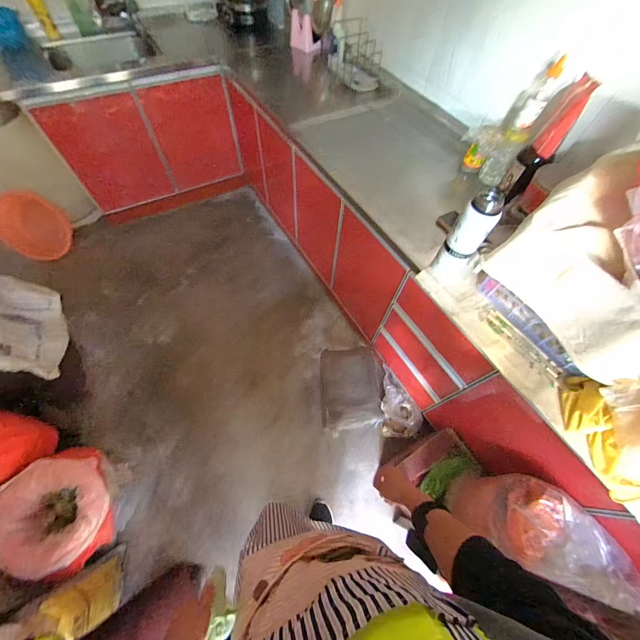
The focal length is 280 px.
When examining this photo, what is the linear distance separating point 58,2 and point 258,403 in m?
2.119

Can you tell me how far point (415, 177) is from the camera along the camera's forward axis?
1.077m

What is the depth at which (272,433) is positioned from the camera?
4.052 feet

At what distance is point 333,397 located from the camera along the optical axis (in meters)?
1.177

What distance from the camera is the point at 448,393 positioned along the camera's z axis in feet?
3.269

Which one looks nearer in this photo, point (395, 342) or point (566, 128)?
point (566, 128)

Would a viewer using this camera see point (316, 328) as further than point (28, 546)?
Yes

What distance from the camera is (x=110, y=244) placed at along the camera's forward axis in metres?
1.644

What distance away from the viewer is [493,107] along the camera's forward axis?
3.104 feet

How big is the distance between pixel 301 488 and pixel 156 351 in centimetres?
93.5

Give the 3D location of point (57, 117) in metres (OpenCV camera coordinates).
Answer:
(-1.169, -0.905, 1.263)

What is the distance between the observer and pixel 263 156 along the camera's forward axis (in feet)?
4.939

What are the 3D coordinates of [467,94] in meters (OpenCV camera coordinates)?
(0.529, -0.811, 1.018)

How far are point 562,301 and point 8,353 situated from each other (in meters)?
1.520

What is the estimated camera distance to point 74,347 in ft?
4.154

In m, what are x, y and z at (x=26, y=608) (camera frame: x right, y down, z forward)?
(-0.747, 0.733, 0.719)

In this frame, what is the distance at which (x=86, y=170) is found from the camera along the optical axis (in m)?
1.414

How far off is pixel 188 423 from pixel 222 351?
0.359 metres

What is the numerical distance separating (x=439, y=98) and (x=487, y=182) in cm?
44.8

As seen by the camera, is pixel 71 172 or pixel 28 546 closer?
pixel 28 546

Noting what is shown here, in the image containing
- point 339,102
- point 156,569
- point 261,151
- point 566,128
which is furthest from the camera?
point 261,151

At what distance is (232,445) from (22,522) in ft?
2.064

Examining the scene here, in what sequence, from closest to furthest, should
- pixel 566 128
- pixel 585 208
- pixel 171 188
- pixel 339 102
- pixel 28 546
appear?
1. pixel 585 208
2. pixel 566 128
3. pixel 28 546
4. pixel 339 102
5. pixel 171 188
